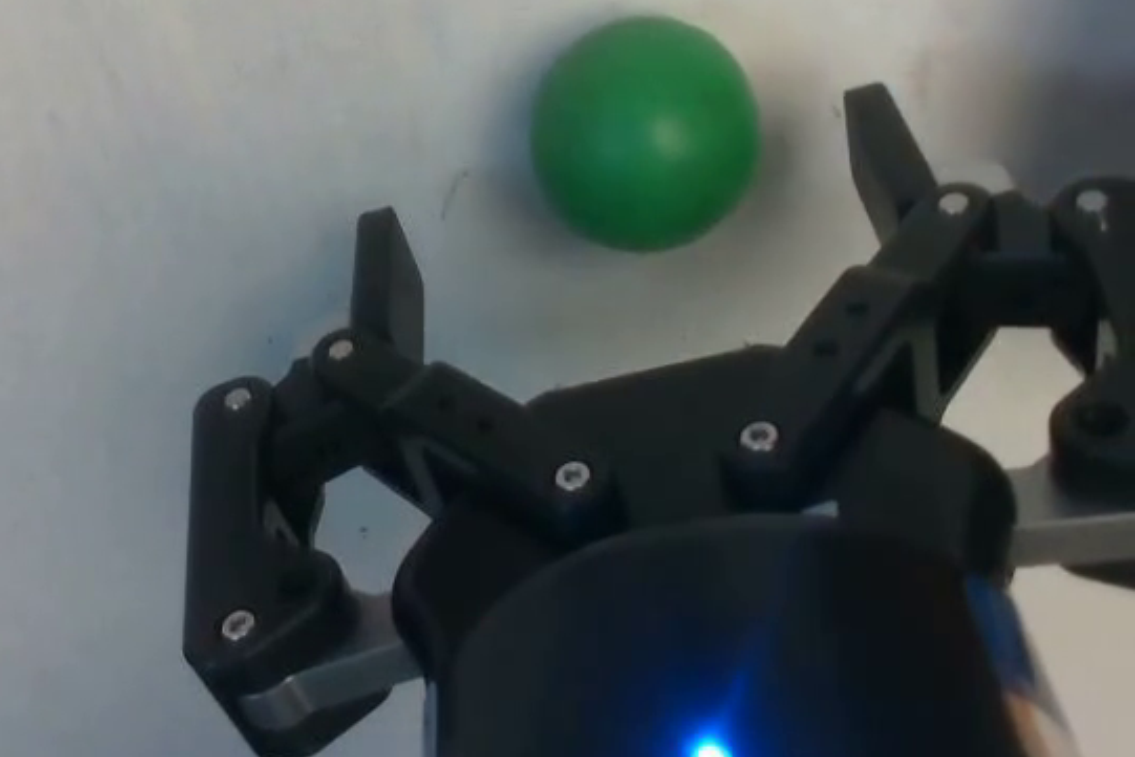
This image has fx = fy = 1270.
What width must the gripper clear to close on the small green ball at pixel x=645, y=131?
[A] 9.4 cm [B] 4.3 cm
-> B
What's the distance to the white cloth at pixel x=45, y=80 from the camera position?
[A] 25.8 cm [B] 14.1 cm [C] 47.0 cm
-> A
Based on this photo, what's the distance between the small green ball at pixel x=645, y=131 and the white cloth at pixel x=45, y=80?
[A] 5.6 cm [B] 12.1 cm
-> B
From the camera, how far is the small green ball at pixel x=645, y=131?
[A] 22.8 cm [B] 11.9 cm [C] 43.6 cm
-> A
